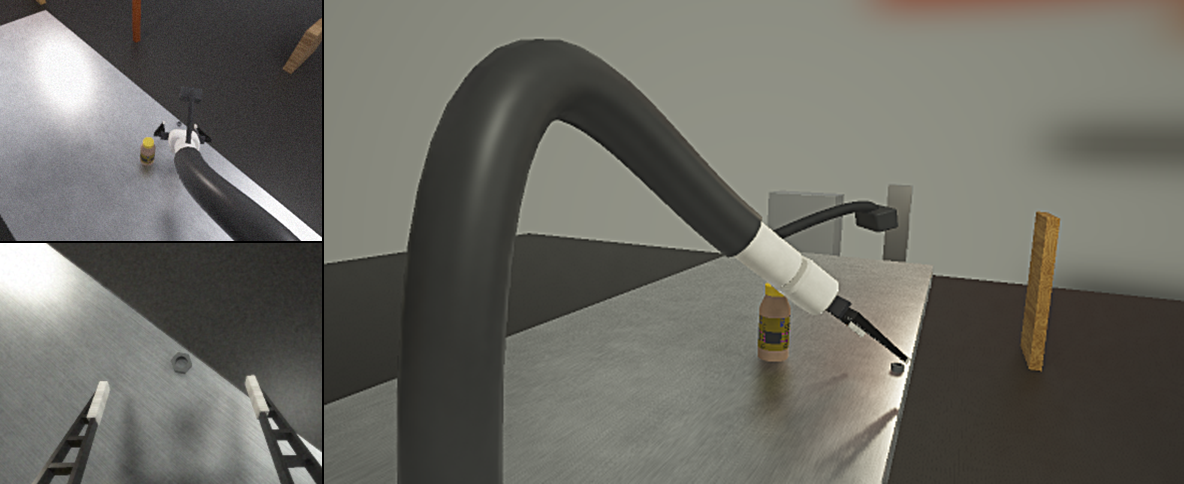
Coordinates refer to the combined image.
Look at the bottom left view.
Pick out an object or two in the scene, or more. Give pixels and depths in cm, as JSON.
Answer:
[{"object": "nut", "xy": [177, 357], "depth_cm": 19.4}]

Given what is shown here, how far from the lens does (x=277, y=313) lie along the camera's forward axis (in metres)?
0.921

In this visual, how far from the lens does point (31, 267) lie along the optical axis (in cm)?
24.3

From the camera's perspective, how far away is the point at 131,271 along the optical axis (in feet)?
3.444

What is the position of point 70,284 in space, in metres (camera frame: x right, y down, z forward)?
(-0.087, -0.078, 0.233)

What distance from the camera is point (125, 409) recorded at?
0.195 metres

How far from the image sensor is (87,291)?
0.229m

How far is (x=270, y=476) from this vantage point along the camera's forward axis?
0.553ft

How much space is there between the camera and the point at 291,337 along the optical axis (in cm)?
88.9

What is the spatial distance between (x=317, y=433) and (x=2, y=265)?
977mm

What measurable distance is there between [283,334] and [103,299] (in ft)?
2.869

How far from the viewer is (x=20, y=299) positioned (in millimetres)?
235

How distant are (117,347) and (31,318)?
8.9 cm

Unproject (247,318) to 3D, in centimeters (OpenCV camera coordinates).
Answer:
(36.6, -18.8, 93.0)
